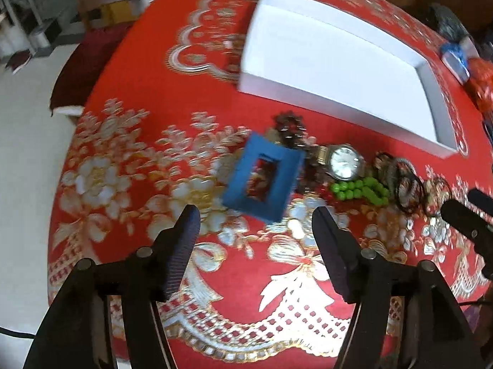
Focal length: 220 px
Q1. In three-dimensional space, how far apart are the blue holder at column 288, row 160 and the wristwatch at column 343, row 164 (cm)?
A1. ~6.4 cm.

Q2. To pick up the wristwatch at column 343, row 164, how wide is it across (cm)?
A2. ~3.5 cm.

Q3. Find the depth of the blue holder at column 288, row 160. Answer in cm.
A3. ~17.7 cm.

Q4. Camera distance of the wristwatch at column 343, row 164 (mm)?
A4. ~201 mm.

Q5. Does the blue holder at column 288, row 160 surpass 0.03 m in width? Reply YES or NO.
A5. YES.

